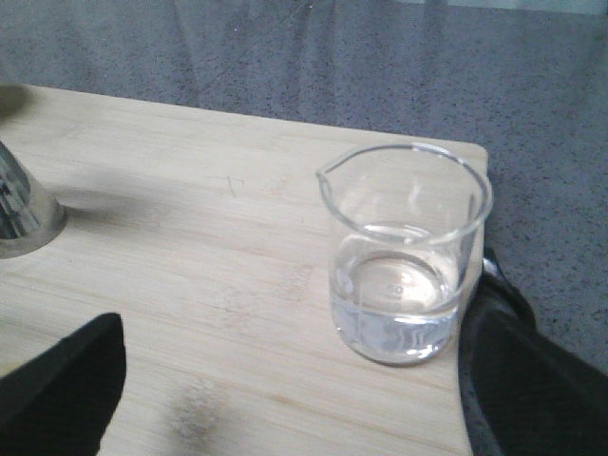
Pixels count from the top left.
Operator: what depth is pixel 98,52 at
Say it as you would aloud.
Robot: Forty-four centimetres.
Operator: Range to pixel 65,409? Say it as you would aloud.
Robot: Nine centimetres.
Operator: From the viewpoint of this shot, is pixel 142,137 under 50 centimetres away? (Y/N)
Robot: Y.
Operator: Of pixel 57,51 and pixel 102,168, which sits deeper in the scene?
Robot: Pixel 57,51.
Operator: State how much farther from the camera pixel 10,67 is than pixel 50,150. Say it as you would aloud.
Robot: Fifteen centimetres.
